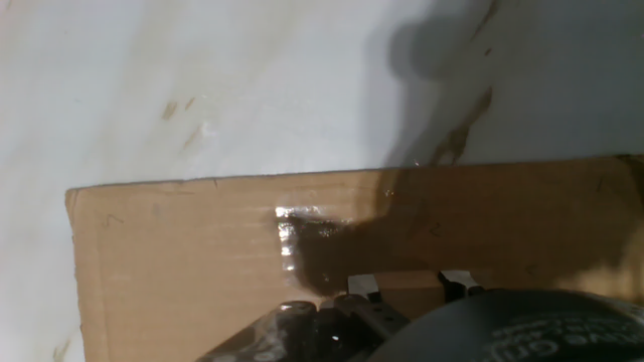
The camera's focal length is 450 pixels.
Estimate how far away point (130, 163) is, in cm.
23.0
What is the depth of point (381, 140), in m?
0.23
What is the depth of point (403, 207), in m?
0.23
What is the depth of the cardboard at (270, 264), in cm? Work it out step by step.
Real size ≈ 27.6 cm
Edge pixels: (76, 277), (624, 242)
Apparent size = √((624 - 76)² + (277 - 242)²) = 549 px
Distance from the camera = focal length · real size / apparent size = 450 · 27.6 / 549 = 22.6 cm
